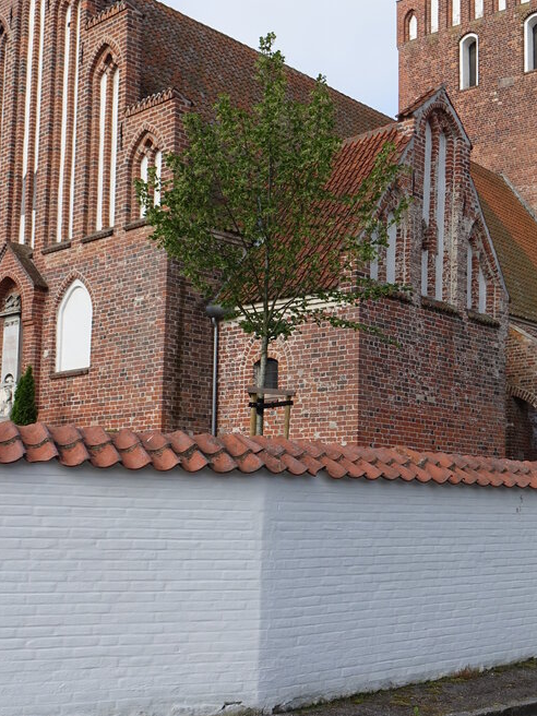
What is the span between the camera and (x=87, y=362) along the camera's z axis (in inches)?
662

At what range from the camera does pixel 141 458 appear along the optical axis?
276 inches

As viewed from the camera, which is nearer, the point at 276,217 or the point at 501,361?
the point at 276,217

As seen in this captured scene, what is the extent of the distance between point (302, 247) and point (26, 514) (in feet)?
19.0

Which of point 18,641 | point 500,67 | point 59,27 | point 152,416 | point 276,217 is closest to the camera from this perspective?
point 18,641

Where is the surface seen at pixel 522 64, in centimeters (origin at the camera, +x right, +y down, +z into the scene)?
(748, -864, 2906)

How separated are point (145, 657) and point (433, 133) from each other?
37.1 ft

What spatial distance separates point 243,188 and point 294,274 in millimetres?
1239

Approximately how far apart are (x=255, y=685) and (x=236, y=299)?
531cm

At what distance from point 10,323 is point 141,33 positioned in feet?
18.5

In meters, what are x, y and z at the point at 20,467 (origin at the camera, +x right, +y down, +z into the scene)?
(-1.64, 0.73, 6.63)

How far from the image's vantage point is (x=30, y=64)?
19.1 m

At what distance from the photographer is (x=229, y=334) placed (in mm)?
15810

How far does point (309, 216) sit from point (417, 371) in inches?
165

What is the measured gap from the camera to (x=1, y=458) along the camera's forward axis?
6.50 metres

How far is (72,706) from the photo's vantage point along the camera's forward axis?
6.63 meters

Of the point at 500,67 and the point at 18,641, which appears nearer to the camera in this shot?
the point at 18,641

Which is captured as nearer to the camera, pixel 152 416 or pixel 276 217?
pixel 276 217

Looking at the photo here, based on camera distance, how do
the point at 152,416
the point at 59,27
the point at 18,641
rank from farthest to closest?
the point at 59,27
the point at 152,416
the point at 18,641

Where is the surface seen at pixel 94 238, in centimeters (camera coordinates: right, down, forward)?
(-291, -200, 1683)

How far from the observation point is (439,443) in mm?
15065

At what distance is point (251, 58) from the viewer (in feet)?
65.5

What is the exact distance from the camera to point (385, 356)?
14245 mm
